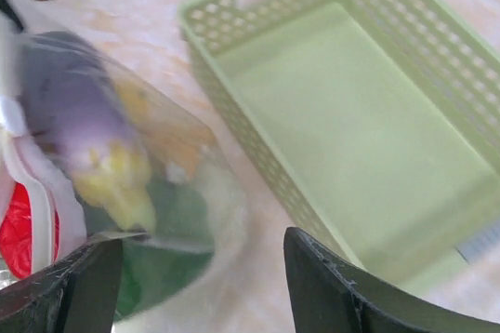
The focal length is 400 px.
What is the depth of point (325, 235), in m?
0.291
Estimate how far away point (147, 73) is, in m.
0.420
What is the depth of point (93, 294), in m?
0.107
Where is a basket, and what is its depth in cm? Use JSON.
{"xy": [409, 145], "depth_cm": 38.6}
